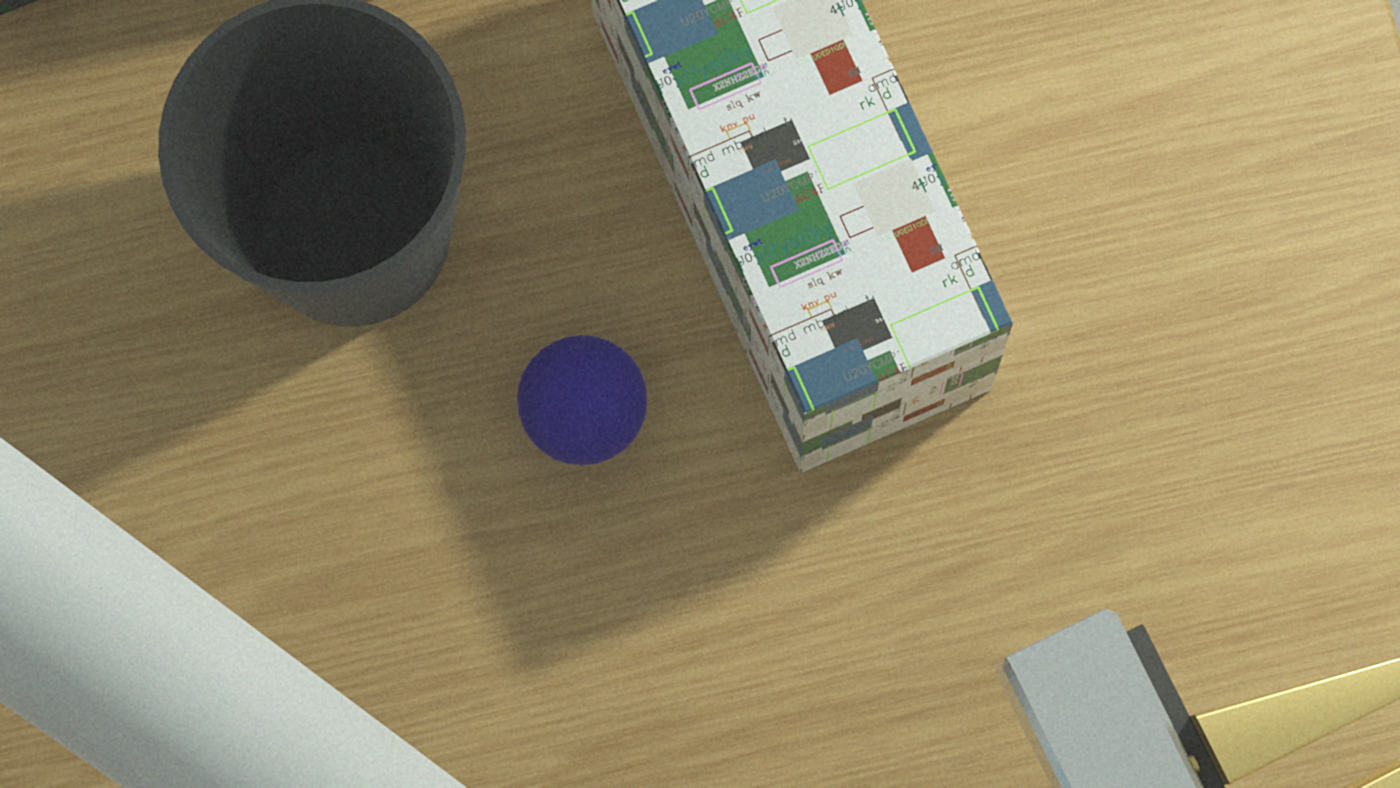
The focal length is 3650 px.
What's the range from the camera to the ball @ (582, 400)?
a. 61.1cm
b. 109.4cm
b
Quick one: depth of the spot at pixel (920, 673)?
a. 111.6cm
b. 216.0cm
a
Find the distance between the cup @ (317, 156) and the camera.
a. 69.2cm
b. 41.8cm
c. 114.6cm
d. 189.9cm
c
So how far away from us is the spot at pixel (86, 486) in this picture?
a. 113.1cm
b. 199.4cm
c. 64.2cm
a
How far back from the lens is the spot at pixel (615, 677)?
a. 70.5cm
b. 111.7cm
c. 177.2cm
b
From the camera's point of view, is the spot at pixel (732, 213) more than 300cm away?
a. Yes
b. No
b
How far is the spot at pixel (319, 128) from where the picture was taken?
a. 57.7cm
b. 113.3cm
b
